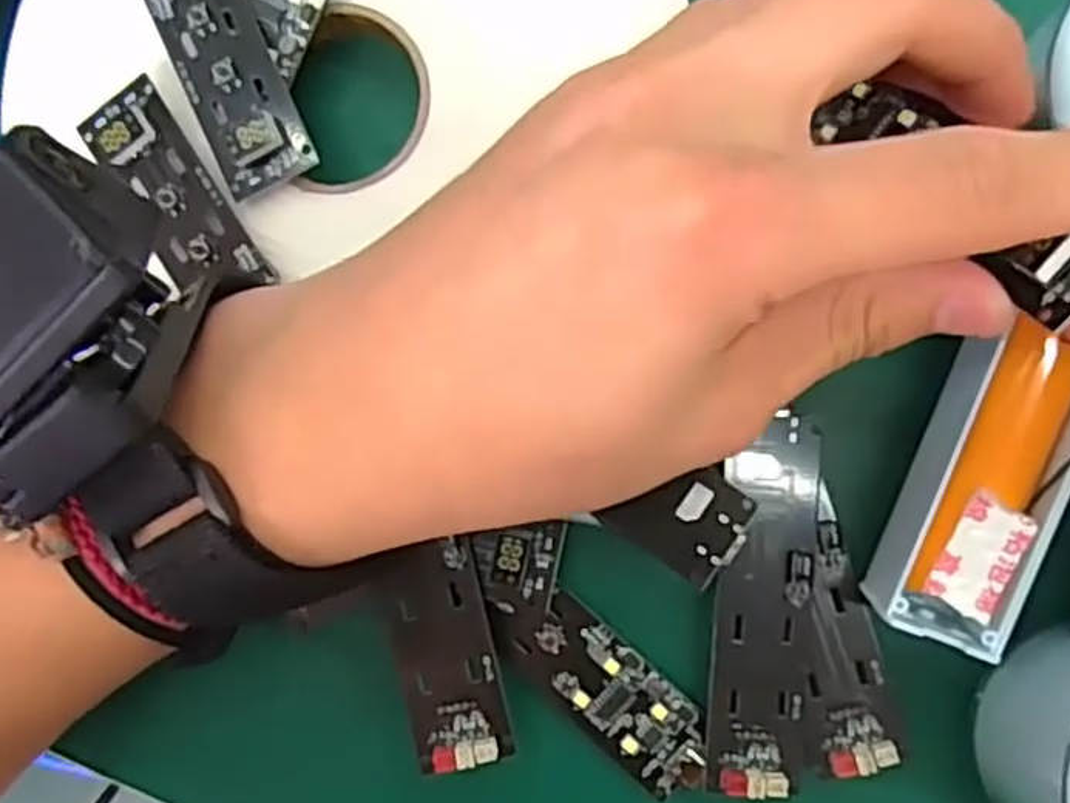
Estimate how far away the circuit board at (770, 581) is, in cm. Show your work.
Opposite edges: (777, 413), (767, 800)
Actual size ≈ 9.3 cm
Apparent size = √((777 - 767)² + (800 - 413)²) = 387 px
Focal length ≈ 970 px
Distance = focal length · actual size / apparent size = 970 · 9.3 / 387 = 23.3 cm
